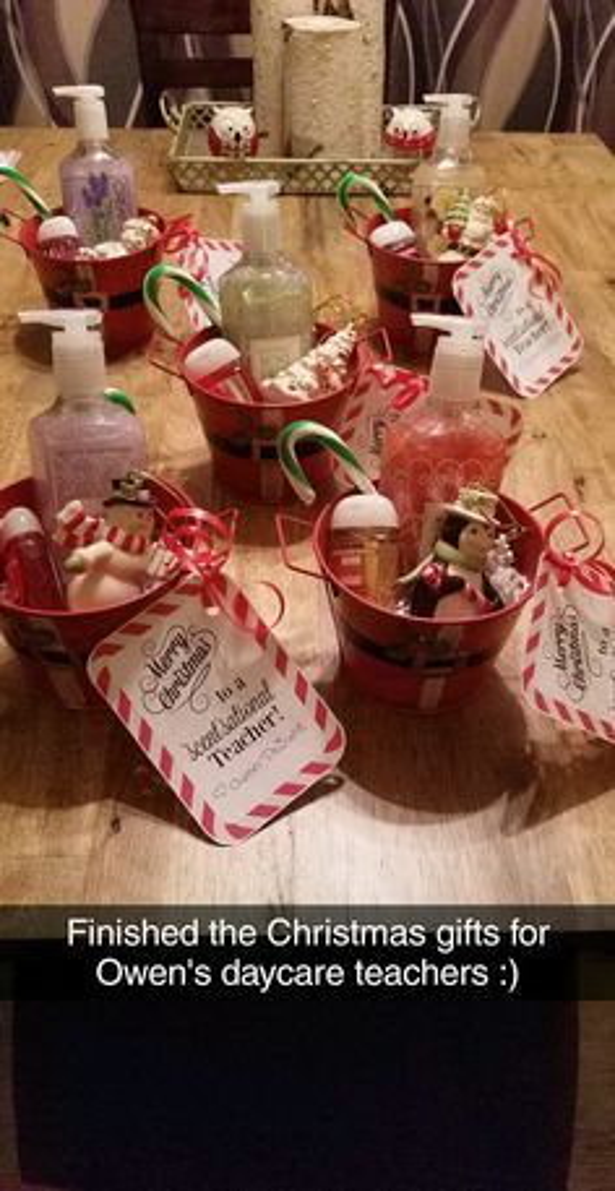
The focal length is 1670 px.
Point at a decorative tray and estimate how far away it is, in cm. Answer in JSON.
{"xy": [280, 168], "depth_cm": 170.8}
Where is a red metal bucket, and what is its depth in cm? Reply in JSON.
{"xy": [418, 639], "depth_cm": 91.1}
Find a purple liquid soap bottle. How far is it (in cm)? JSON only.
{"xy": [79, 420], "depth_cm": 99.7}
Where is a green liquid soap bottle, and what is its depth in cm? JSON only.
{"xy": [264, 290], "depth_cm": 112.9}
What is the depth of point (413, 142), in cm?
168.9
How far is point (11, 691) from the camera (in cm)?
99.4
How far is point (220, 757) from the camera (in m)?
0.919
